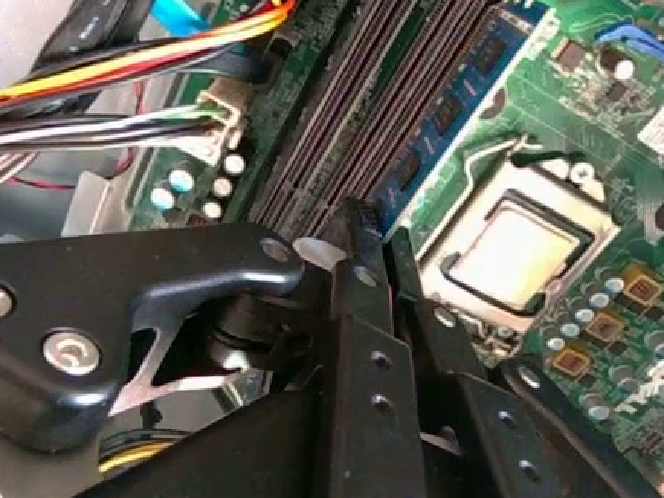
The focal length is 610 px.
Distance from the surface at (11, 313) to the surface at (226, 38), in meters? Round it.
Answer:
About 0.09 meters apart.
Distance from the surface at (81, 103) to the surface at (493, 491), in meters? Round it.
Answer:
About 0.12 meters apart.
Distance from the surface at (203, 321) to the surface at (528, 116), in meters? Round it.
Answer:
About 0.12 meters apart.
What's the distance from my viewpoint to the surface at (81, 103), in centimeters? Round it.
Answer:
I'd estimate 14 centimeters.
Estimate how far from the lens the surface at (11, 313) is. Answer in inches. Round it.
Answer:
The depth is 3 inches.
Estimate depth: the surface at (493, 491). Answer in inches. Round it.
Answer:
That's 3 inches.
